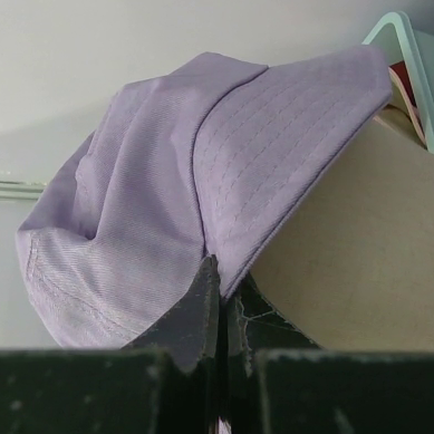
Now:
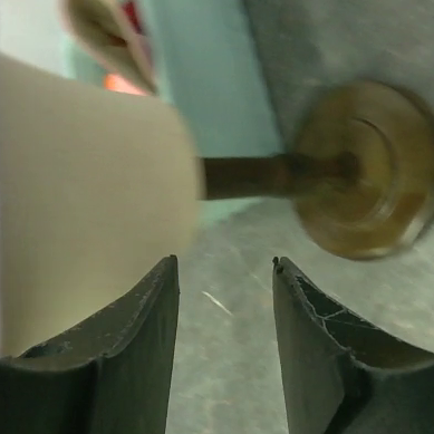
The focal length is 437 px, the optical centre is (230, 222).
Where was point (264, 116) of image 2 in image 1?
out of view
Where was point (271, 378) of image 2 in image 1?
out of view
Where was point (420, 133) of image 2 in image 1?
out of view
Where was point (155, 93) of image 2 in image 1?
[424, 148]
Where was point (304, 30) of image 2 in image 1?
out of view
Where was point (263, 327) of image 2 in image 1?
out of view
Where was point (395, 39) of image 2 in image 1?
out of view
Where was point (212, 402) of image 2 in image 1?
out of view
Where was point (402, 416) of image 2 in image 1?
on the gripper
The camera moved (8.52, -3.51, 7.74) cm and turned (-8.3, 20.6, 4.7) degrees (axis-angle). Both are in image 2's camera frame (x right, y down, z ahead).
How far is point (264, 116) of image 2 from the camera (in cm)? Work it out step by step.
Same point in image 1: out of view, so can't triangulate
Estimated depth ≈ 44.7 cm
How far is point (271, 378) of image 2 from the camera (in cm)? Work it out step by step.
Same point in image 1: out of view, so can't triangulate
Estimated depth ≈ 51.4 cm
